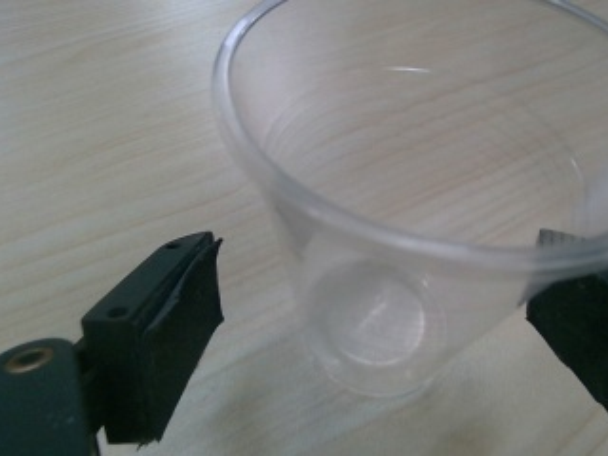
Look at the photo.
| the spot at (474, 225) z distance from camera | 16 cm |
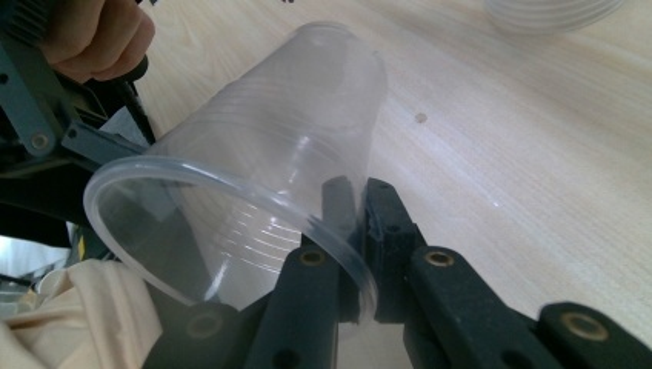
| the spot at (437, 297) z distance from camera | 6 cm |
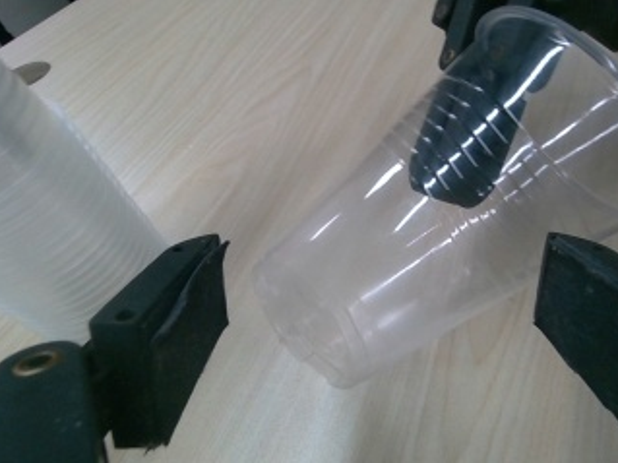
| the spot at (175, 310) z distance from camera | 8 cm |
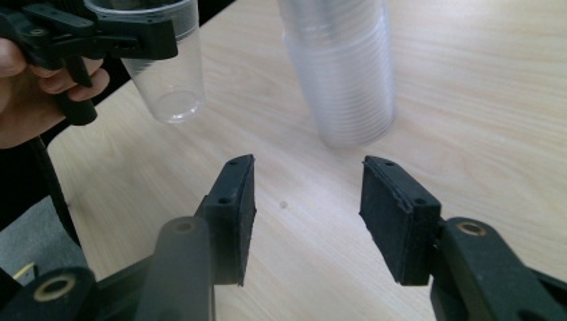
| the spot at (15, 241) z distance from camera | 150 cm |
